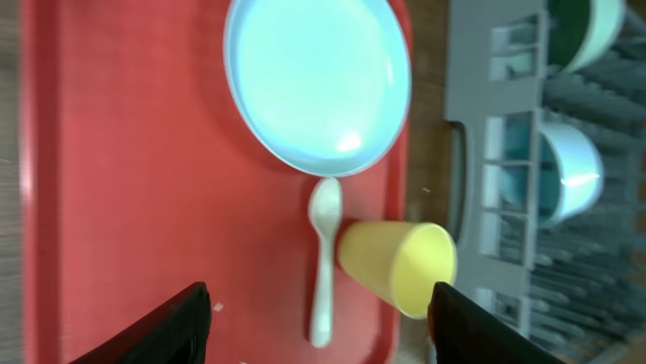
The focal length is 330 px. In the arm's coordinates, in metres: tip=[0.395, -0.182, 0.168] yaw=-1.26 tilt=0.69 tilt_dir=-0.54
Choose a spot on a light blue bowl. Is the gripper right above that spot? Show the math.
Light blue bowl: pixel (317, 62)
Spot straight below the gripper: (198, 221)
Error right in the image ≈ 0.099 m
Error up in the image ≈ 0.136 m
Image right, in the arm's axes = (cos(yaw), sin(yaw)) = (cos(-1.26), sin(-1.26)) = (0.306, -0.952)
Image up, in the arm's axes = (-sin(yaw), cos(yaw)) = (0.952, 0.306)
Move = error right · image right + error up · image up = 0.099 · (0.306, -0.952) + 0.136 · (0.952, 0.306) = (0.160, -0.053) m
Goal = tip + move = (0.395, -0.182) + (0.160, -0.053) = (0.555, -0.235) m
Length of the move = √(0.160² + (-0.053)²) = 0.169 m
Lined up (within 0.02 m)? 0.169 ≥ 0.02, so no
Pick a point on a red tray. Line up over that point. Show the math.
Red tray: pixel (167, 205)
Spot straight below the gripper: (198, 221)
Error right in the image ≈ -0.022 m
Error up in the image ≈ 0.013 m
Image right, in the arm's axes = (cos(yaw), sin(yaw)) = (cos(-1.26), sin(-1.26)) = (0.306, -0.952)
Image up, in the arm's axes = (-sin(yaw), cos(yaw)) = (0.952, 0.306)
Move = error right · image right + error up · image up = -0.022 · (0.306, -0.952) + 0.013 · (0.952, 0.306) = (0.006, 0.025) m
Goal = tip + move = (0.395, -0.182) + (0.006, 0.025) = (0.401, -0.157) m
Length of the move = √(0.006² + 0.025²) = 0.026 m
Lined up to begin with (within 0.02 m)? 0.026 ≥ 0.02, so no
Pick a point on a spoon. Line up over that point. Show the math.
Spoon: pixel (326, 203)
Spot straight below the gripper: (198, 221)
Error right in the image ≈ 0.107 m
Error up in the image ≈ 0.011 m
Image right, in the arm's axes = (cos(yaw), sin(yaw)) = (cos(-1.26), sin(-1.26)) = (0.306, -0.952)
Image up, in the arm's axes = (-sin(yaw), cos(yaw)) = (0.952, 0.306)
Move = error right · image right + error up · image up = 0.107 · (0.306, -0.952) + 0.011 · (0.952, 0.306) = (0.043, -0.098) m
Goal = tip + move = (0.395, -0.182) + (0.043, -0.098) = (0.438, -0.280) m
Length of the move = √(0.043² + (-0.098)²) = 0.107 m
Lined up to begin with (within 0.02 m)? 0.107 ≥ 0.02, so no
